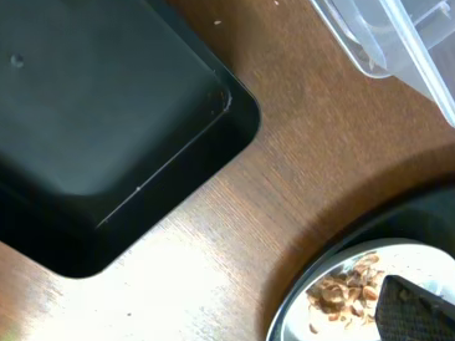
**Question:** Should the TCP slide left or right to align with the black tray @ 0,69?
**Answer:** Left.

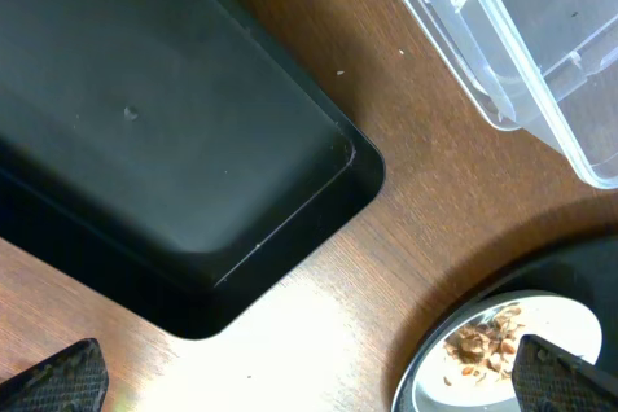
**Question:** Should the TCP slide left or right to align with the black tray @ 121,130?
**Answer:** Left.

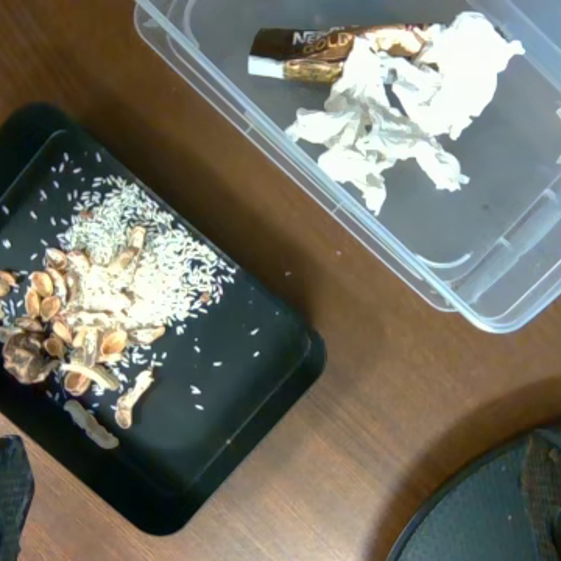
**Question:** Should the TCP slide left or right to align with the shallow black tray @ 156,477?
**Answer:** Left.

